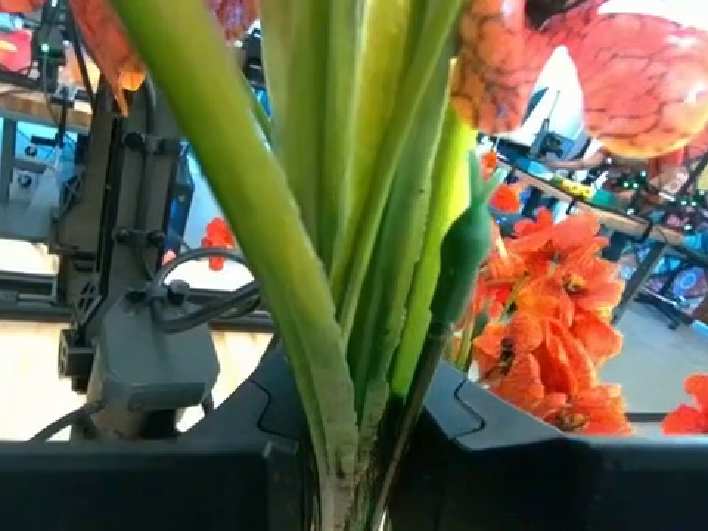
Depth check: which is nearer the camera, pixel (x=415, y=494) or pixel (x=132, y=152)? Between pixel (x=415, y=494) and pixel (x=132, y=152), the lens is nearest to pixel (x=415, y=494).
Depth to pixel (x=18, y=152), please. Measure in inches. Pixel (x=18, y=152) is at a depth of 95.3 inches.
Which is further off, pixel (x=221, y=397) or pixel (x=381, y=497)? Measured from the camera, the farther of pixel (x=221, y=397) and pixel (x=381, y=497) is pixel (x=221, y=397).
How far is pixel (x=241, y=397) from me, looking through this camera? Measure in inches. The distance from the camera to pixel (x=241, y=397) comes out to 2.6 inches.
